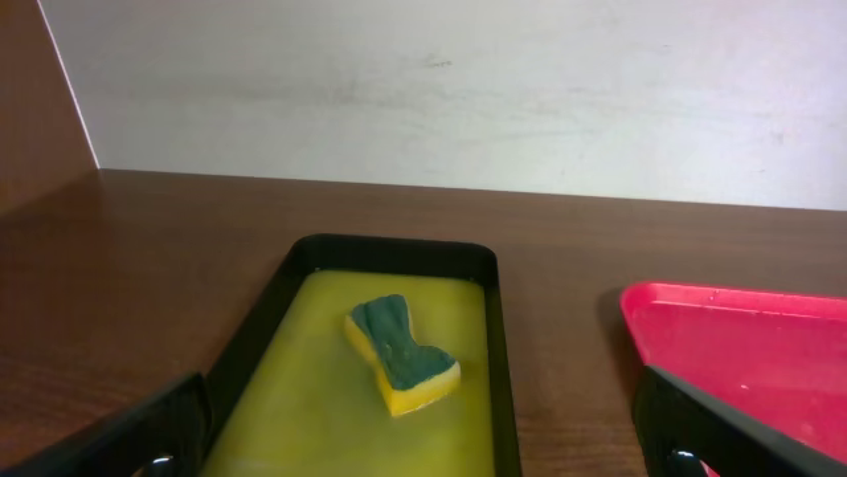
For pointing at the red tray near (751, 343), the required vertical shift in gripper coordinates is down.
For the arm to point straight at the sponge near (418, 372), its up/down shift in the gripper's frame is 13 centimeters down.
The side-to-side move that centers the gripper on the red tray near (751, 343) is 27 centimeters to the right.
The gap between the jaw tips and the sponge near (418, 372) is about 20 centimeters.
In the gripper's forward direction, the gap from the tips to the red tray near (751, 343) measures 21 centimeters.
